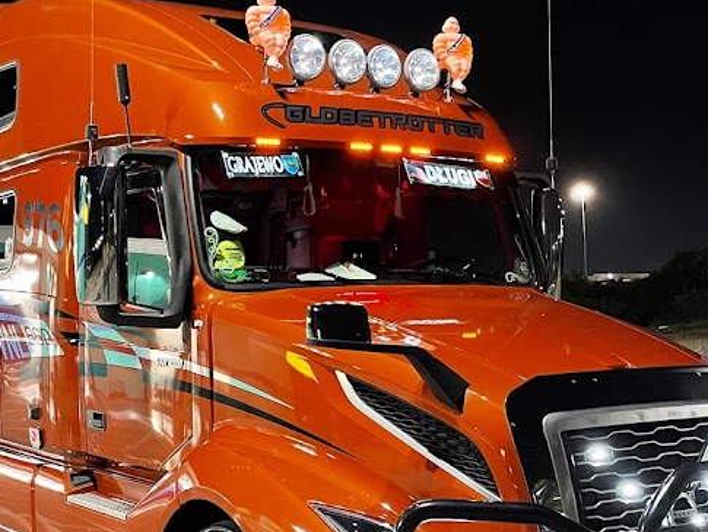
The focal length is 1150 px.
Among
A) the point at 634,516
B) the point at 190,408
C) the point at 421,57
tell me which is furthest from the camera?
the point at 421,57

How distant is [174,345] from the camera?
16.0ft

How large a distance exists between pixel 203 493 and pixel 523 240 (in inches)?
89.5

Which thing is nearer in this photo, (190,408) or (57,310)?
(190,408)

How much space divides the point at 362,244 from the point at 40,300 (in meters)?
1.93

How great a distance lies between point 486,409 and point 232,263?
4.77ft

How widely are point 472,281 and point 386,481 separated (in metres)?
1.72

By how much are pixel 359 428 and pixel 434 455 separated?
0.28 m

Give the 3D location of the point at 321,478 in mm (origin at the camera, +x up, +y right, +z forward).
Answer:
(-721, -110, 3870)

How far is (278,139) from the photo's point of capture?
5.03 metres

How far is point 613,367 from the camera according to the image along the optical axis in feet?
13.6

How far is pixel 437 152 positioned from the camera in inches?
218

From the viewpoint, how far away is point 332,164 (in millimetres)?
5156

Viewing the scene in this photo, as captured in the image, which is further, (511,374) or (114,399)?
(114,399)

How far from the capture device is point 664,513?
11.4 ft

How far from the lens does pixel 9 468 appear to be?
611cm

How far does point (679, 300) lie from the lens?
5127 cm

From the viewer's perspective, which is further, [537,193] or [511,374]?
[537,193]

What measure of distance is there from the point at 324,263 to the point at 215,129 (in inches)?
29.6

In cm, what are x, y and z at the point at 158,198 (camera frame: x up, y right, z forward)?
(30, -86, 499)

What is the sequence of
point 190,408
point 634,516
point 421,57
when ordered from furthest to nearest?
point 421,57, point 190,408, point 634,516

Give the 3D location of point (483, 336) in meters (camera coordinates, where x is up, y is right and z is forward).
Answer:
(-0.27, 0.48, 4.35)

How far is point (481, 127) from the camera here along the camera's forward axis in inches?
229
